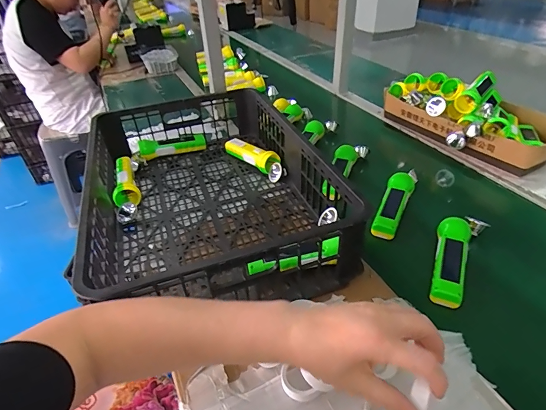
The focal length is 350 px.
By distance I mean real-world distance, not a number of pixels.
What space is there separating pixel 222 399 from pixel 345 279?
240 millimetres

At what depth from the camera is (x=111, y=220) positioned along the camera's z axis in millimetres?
614

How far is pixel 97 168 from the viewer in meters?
0.594

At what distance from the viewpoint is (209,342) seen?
305 millimetres

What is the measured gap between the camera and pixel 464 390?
0.412m

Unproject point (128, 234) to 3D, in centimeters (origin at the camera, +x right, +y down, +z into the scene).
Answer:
(-25.4, 5.1, 62.4)

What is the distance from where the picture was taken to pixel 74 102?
3.385ft

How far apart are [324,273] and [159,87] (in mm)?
808

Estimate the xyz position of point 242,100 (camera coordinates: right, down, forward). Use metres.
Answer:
(-0.070, -0.243, 0.820)

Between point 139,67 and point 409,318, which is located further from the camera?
point 139,67

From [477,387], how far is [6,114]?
4.497 ft

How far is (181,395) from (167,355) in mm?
153

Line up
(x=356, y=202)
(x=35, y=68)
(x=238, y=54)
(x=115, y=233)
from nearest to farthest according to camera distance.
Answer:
(x=356, y=202)
(x=115, y=233)
(x=35, y=68)
(x=238, y=54)

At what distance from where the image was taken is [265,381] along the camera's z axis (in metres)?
0.434

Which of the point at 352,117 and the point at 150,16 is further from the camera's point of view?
the point at 150,16

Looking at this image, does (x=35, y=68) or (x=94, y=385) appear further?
(x=35, y=68)

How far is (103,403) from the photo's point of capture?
0.616 meters

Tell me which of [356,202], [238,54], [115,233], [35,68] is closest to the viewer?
[356,202]

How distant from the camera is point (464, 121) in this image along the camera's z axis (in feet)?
2.393

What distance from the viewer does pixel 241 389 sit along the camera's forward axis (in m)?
0.426

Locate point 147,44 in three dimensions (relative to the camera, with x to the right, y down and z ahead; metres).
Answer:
(-0.374, -0.480, 1.056)

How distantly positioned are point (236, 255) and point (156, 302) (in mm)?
121

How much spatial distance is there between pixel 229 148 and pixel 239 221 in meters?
0.207
